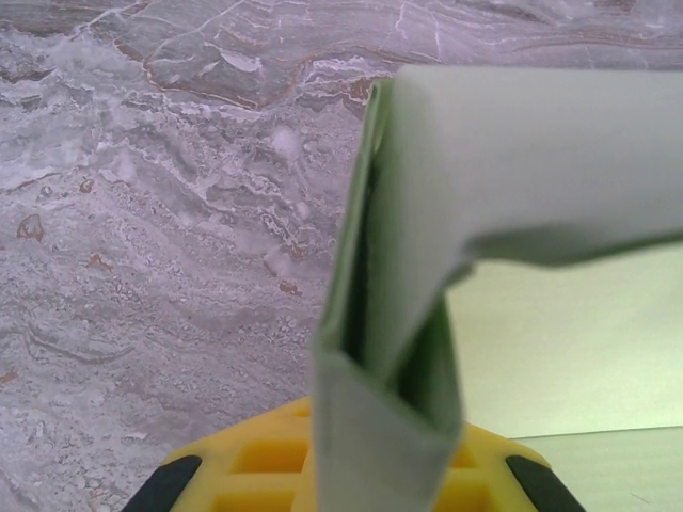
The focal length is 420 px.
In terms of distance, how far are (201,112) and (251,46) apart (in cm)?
6.2

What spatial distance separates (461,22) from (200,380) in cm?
28.6

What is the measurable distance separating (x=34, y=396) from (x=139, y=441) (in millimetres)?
53

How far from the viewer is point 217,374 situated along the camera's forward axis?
0.193 m

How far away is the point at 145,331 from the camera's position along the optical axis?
19.9 centimetres

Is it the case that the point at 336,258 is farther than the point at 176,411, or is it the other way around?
the point at 336,258

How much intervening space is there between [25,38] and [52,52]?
0.023 meters

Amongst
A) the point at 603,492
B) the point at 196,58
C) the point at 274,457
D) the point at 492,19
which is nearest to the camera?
the point at 274,457

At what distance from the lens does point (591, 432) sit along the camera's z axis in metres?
0.170

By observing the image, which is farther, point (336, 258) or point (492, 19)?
point (492, 19)

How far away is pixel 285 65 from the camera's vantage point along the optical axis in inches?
10.60

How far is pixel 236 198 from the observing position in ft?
0.752

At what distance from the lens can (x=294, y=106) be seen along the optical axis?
257mm

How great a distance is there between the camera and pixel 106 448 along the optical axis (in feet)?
0.585

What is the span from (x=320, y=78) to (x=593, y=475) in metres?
0.253

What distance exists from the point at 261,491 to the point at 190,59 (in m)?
0.278

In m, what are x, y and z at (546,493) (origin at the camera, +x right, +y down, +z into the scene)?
(0.026, 0.031, 0.054)

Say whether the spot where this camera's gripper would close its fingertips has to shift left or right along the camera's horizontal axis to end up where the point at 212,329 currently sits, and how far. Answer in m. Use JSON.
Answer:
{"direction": "left", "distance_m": 0.066}

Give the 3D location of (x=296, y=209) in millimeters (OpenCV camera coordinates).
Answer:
(-28, -26, 229)

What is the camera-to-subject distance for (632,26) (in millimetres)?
302

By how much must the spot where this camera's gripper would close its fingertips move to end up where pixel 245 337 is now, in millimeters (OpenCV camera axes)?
(-50, 4, 107)

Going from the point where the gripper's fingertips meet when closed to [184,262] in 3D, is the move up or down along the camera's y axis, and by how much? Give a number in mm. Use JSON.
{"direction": "up", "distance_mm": 32}

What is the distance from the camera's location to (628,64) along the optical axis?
28.7cm

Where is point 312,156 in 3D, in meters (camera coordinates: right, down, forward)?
(-0.020, -0.058, 0.243)

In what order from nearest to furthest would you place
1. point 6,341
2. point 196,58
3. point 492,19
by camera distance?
point 6,341
point 196,58
point 492,19

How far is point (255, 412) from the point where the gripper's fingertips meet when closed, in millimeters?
109
